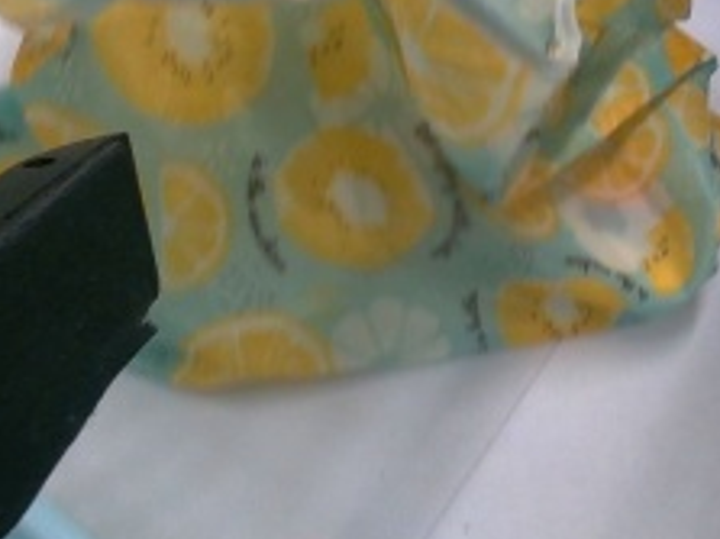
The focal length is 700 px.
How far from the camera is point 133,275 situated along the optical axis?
3.40 inches

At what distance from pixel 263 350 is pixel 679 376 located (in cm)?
14.3

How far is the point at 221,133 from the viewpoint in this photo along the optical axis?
20.2cm

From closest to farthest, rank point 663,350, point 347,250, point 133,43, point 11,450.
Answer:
1. point 11,450
2. point 133,43
3. point 347,250
4. point 663,350

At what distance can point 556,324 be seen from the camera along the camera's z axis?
0.238m

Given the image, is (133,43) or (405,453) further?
(405,453)

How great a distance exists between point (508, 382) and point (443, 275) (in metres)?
0.044

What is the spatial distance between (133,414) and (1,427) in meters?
0.163

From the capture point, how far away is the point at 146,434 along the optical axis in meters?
0.223

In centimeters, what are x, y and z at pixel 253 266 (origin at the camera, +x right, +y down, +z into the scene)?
(-3.1, -0.1, 21.3)

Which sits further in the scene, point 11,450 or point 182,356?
point 182,356

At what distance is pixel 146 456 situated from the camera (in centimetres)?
21.9

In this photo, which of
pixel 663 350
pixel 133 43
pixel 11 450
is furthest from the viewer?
pixel 663 350

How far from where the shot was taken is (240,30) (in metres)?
0.195

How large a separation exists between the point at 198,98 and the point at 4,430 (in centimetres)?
14.5

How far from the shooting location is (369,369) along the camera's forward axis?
23.4 cm

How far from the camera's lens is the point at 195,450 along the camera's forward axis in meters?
0.221

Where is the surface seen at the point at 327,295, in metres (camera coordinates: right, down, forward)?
(-0.009, 0.008, 0.221)

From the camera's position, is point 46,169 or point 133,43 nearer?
point 46,169

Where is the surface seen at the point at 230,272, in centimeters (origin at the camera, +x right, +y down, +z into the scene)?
(-3.7, 0.1, 21.2)

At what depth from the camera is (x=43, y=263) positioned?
0.072 meters

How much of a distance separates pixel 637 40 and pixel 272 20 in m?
0.133

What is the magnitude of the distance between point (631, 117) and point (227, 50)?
5.55 inches
